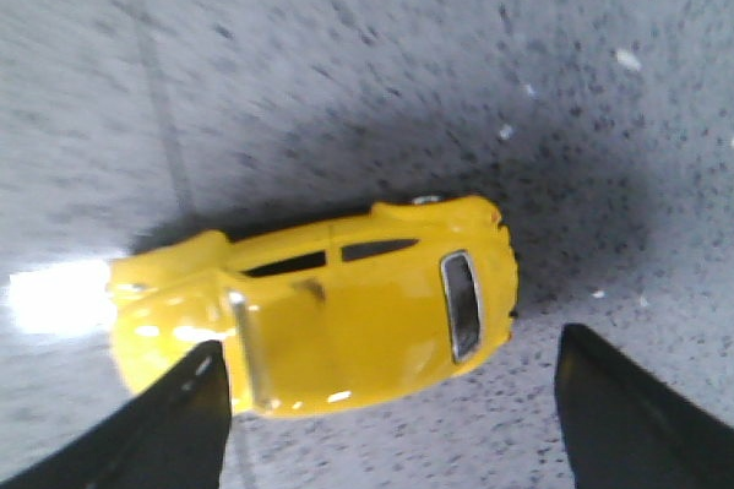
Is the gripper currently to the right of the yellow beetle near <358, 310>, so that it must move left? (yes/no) yes
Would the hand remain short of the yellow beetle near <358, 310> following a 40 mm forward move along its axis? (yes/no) no
